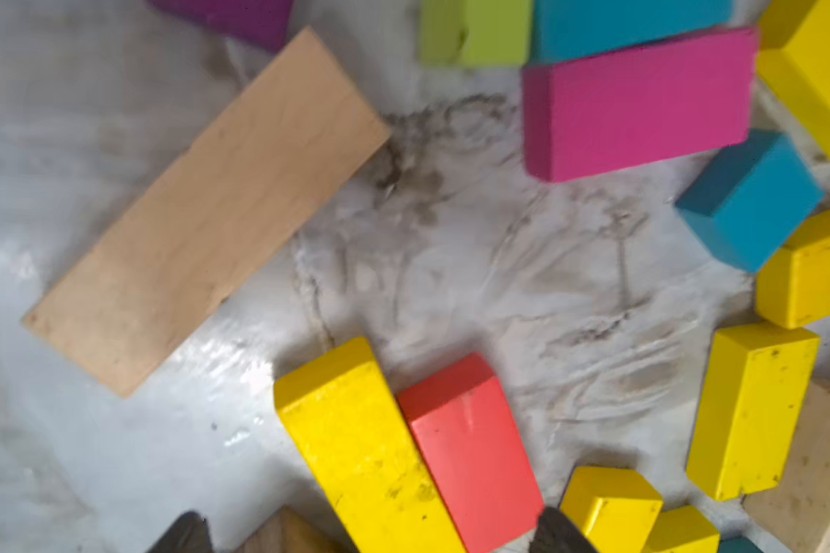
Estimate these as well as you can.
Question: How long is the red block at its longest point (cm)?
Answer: 6.1 cm

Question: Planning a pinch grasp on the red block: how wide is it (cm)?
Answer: 2.9 cm

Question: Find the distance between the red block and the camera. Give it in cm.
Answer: 15.0 cm

